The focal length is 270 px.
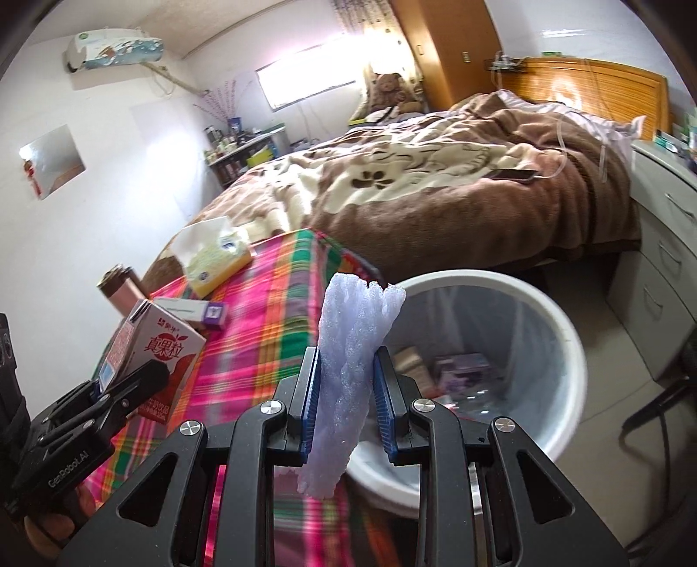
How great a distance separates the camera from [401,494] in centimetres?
13.9

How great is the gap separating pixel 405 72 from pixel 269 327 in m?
2.570

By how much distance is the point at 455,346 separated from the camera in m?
0.329

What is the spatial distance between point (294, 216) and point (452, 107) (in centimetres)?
155.8

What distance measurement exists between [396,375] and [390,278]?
18.74 inches

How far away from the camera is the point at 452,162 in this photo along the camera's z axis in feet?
2.236

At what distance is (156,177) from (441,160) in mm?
1897

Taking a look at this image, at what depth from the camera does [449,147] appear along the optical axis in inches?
27.37

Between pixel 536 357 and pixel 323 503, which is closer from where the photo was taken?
pixel 323 503

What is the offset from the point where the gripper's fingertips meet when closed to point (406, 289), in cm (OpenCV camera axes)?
(7.1, -3.7, 16.2)

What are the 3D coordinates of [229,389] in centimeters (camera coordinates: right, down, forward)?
(-12.5, 11.1, 26.8)

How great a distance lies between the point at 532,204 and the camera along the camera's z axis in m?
0.462

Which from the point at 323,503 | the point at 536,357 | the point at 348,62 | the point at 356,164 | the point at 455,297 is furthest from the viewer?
the point at 348,62

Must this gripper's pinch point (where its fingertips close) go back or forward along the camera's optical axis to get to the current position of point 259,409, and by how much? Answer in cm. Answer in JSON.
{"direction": "back", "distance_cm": 5.3}

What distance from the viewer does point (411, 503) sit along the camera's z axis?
0.132 m

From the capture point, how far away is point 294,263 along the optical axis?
1.376 ft

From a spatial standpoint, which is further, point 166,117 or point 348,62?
point 348,62

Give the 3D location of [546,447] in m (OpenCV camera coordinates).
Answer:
(0.146, 0.112, 0.124)

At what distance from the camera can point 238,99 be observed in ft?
6.757

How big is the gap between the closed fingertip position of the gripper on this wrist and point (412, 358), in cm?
19.3

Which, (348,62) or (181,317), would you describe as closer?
(181,317)

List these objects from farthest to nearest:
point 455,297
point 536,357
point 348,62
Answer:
1. point 348,62
2. point 455,297
3. point 536,357

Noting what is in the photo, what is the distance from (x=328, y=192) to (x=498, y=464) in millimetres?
759

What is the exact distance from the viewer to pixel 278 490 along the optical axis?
16.7 centimetres

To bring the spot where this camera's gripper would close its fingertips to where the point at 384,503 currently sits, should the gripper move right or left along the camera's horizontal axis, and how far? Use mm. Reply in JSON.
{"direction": "right", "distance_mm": 29}

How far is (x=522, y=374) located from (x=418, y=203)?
44.2 cm

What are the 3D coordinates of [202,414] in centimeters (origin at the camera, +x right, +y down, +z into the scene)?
(-15.7, 14.0, 25.1)
